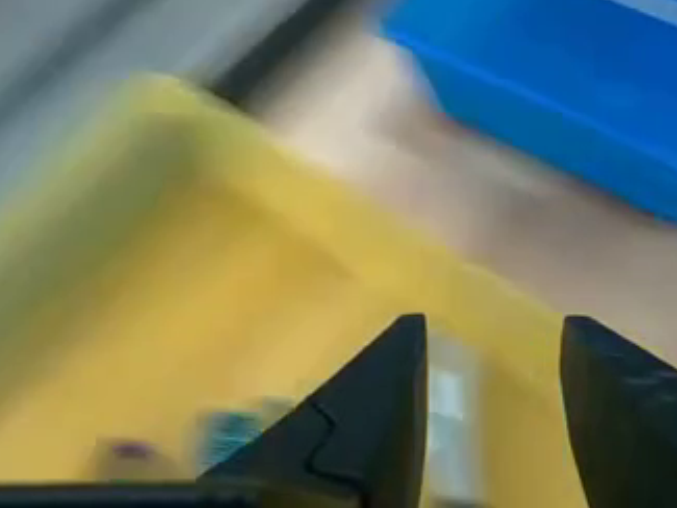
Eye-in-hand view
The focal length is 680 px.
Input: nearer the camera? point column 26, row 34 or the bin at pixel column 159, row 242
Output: Should be the bin at pixel column 159, row 242.
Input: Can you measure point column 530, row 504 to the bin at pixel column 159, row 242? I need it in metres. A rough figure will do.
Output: My estimate is 0.18m.
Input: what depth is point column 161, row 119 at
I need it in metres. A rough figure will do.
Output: The depth is 0.27m.
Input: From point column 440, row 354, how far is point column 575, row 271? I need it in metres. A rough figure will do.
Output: 0.07m
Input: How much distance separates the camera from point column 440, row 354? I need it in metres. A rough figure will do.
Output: I'd estimate 0.24m.
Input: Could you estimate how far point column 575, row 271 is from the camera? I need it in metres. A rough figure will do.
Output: Roughly 0.26m.
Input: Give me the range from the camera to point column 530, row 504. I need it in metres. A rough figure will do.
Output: Close to 0.23m.
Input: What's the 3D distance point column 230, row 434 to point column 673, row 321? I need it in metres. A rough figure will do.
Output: Best guess: 0.17m.
